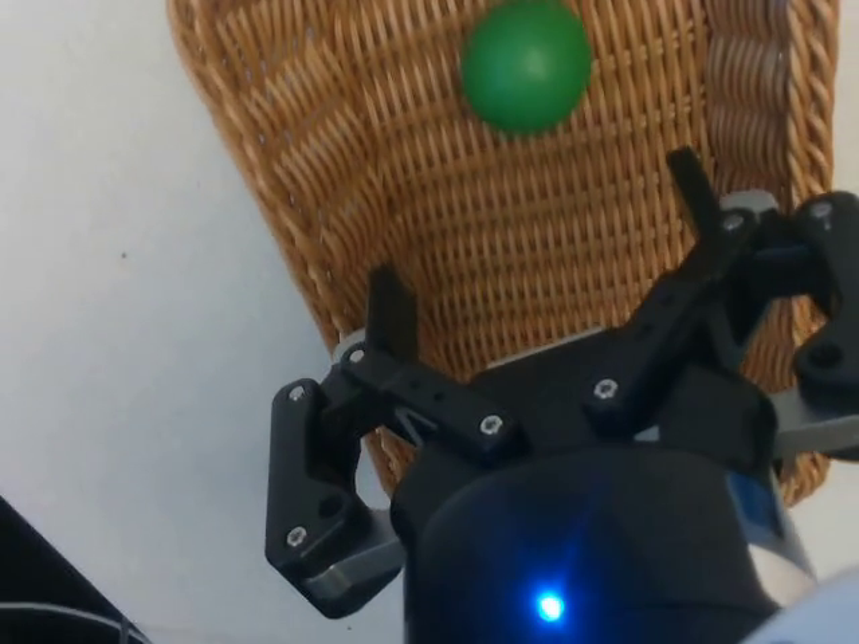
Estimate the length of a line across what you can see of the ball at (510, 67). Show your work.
Real size ≈ 4.5 cm
Edges: (461, 67), (591, 67)
Apparent size = 591 − 461 = 130 px
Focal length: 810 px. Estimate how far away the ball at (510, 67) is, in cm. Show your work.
Depth = focal length × real size / apparent size = 810 × 4.5 / 130 = 28.0 cm
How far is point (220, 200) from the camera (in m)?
0.362
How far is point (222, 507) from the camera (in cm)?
50.4
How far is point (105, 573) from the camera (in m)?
0.564
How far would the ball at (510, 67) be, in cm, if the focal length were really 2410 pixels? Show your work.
Depth = focal length × real size / apparent size = 2410 × 4.5 / 130 = 83.4 cm
